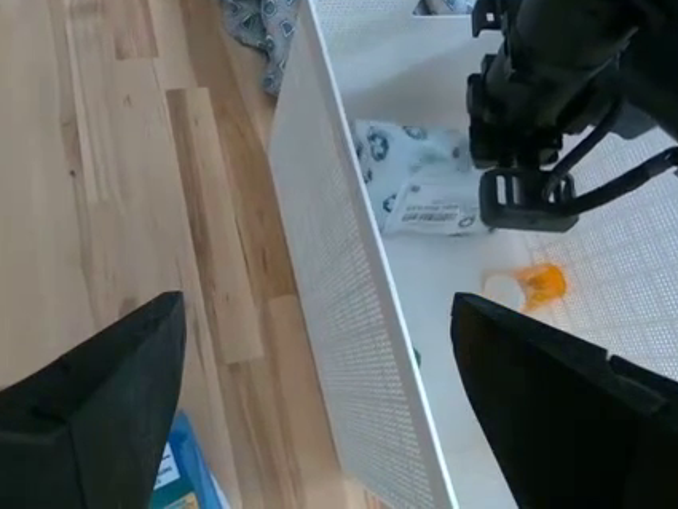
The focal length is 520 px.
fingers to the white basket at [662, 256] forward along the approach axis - 11.5 inches
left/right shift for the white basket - right 12.0 inches
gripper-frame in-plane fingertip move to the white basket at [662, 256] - right 12.0 inches, down 4.7 inches
